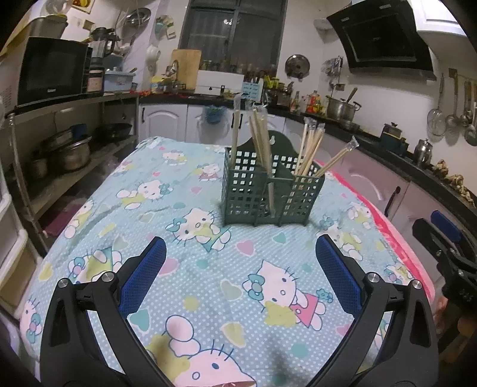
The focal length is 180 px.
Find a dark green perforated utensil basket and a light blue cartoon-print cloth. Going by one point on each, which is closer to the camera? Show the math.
Dark green perforated utensil basket: at (246, 183), depth ≈ 29.1 cm
Light blue cartoon-print cloth: at (241, 302), depth ≈ 19.2 cm
Comparison: 19.2 < 29.1
Closer: light blue cartoon-print cloth
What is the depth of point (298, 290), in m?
0.21
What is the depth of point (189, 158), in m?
0.58
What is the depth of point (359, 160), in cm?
66.2
